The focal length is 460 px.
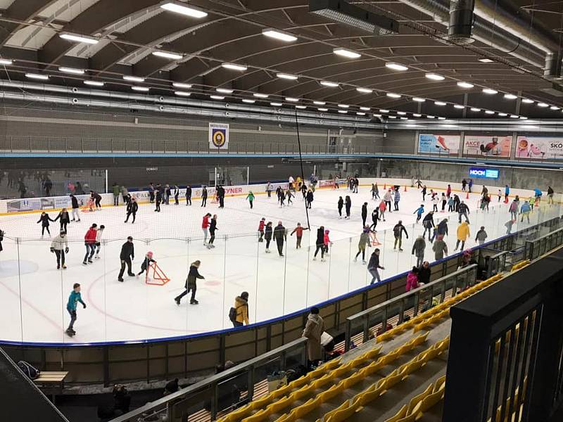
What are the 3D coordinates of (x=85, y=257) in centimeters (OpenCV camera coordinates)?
(-497, 117, 1174)

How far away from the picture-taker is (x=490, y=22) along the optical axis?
392 inches

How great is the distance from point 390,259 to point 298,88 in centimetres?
1730

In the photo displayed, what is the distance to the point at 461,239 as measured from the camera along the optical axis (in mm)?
16094

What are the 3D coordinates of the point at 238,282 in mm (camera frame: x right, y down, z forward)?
(-1003, 1683, 10906)

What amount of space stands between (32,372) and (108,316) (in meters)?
2.11

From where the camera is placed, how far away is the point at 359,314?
7020mm

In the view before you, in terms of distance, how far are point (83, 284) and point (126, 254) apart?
4.08 feet

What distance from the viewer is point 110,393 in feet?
28.7

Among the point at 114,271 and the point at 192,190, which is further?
the point at 192,190

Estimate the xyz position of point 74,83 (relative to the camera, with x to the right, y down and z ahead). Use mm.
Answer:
(-11027, -6796, 24625)

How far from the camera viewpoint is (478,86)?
23.3 m

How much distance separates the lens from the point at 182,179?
3164 centimetres

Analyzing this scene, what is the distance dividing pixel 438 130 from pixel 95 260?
1604 inches

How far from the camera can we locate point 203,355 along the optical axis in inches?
372

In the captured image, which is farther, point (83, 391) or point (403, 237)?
point (403, 237)

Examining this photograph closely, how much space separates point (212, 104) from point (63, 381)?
24723 mm

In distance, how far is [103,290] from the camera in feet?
35.9

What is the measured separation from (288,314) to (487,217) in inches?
402

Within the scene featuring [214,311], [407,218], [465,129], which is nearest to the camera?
[214,311]

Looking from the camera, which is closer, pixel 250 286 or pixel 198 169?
pixel 250 286

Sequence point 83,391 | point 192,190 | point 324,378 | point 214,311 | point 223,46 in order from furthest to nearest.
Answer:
point 192,190 → point 223,46 → point 214,311 → point 83,391 → point 324,378

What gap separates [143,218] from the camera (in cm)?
2203
